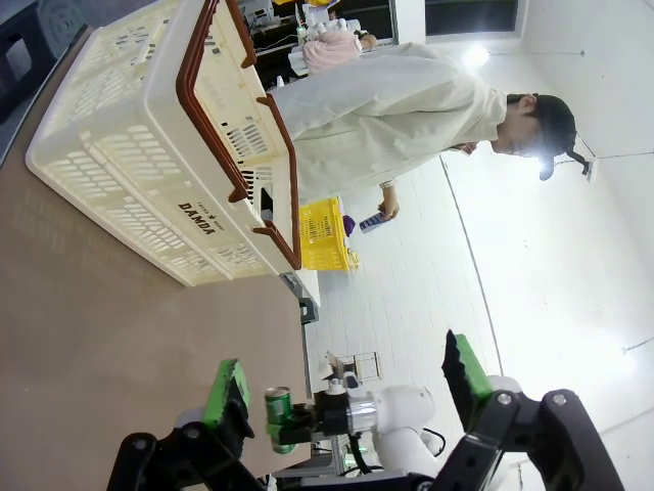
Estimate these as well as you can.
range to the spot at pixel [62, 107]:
0.3 meters
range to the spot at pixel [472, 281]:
4.0 meters
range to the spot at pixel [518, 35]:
4.5 meters
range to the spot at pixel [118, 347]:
0.4 meters
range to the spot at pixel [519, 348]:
3.6 meters
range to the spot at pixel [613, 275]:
3.5 meters
